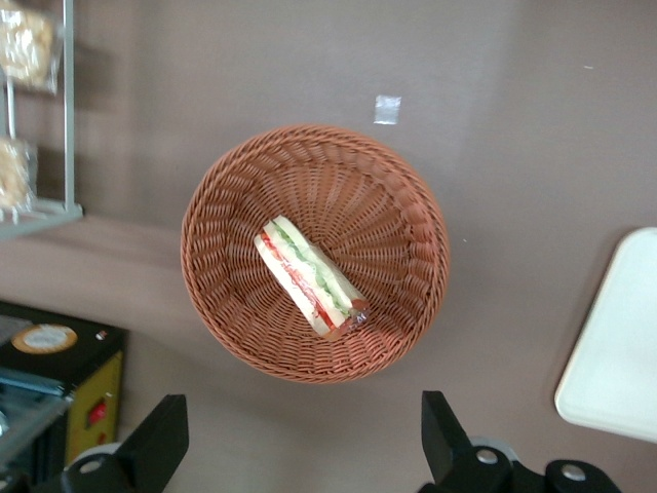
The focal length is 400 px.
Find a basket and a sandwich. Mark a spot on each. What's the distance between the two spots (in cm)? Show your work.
Basket: pixel (411, 221), depth ~ 45.0 cm
Sandwich: pixel (310, 276), depth ~ 40.5 cm
Gap across the image ~ 12.6 cm
Depth gap = 45.0 - 40.5 = 4.5 cm
Total distance = sqrt(gap across the image**2 + depth gap**2) = sqrt(12.6**2 + 4.5**2) = 13.4 cm
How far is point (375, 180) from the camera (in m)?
0.452
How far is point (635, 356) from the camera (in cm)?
49.9
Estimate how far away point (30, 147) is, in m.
0.409
